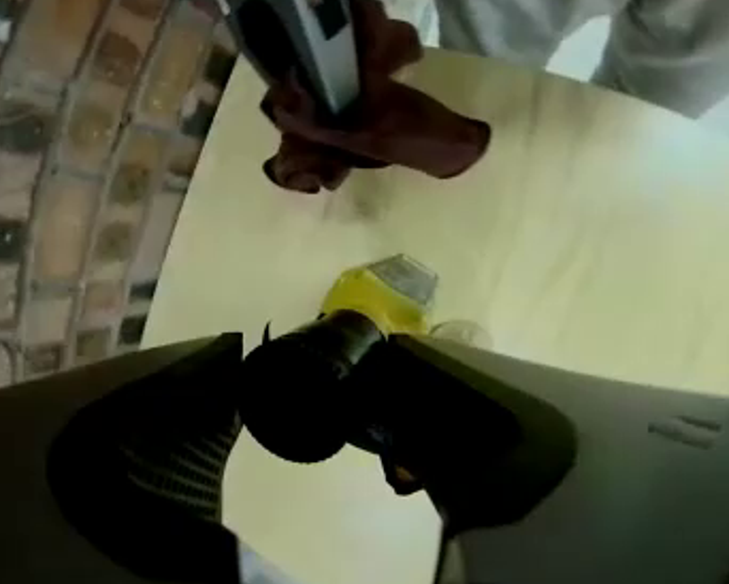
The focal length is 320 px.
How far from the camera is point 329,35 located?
4.92 inches

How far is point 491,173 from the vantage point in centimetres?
24.5

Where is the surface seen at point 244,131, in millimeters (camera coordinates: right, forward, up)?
(-130, 300, 170)

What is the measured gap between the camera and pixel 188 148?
1.002ft

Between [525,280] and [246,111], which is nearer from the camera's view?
[525,280]

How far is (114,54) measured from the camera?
0.171 meters

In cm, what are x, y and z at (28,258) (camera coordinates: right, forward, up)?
(-29.6, 20.2, 0.4)

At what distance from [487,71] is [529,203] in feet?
0.388

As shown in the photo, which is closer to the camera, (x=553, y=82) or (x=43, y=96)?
(x=43, y=96)

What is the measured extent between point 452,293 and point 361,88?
17.6 centimetres

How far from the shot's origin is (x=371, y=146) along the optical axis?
0.171 meters

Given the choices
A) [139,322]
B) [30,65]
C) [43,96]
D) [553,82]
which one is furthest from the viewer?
[139,322]

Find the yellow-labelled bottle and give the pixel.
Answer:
(386, 286)

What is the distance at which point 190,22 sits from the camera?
0.701ft

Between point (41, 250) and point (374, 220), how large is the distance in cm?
31.0

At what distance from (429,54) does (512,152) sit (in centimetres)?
11.7

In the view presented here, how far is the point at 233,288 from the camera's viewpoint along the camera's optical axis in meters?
0.332

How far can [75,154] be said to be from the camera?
194 mm
